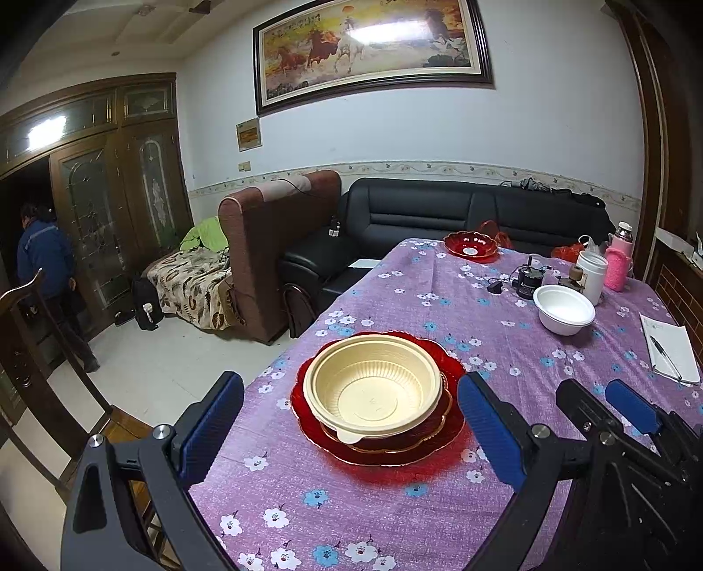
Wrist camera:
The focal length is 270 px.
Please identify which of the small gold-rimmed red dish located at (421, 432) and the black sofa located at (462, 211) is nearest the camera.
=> small gold-rimmed red dish
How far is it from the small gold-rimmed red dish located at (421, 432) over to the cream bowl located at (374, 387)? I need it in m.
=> 0.09
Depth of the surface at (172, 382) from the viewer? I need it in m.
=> 1.34
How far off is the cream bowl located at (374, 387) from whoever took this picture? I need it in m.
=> 0.32
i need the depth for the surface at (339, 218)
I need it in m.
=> 1.78
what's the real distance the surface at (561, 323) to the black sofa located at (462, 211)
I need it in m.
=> 1.27
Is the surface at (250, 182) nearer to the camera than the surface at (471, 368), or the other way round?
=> surface at (471, 368)
